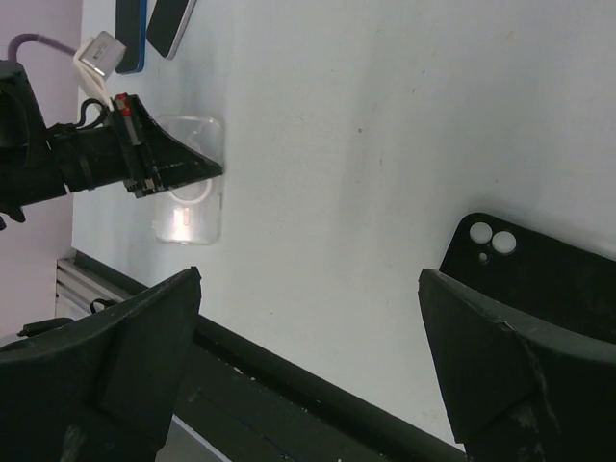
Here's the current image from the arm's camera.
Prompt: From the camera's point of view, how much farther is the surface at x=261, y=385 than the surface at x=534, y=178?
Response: 0.166 m.

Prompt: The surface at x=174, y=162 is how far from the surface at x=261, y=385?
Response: 0.269 m.

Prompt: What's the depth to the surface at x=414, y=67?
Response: 0.311 m.

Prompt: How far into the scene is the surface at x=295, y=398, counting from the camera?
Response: 0.407 m.

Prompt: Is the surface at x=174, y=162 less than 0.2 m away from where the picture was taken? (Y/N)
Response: N.

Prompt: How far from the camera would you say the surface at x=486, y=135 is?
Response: 0.282 m.

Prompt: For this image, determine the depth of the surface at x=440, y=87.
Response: 0.300 m.

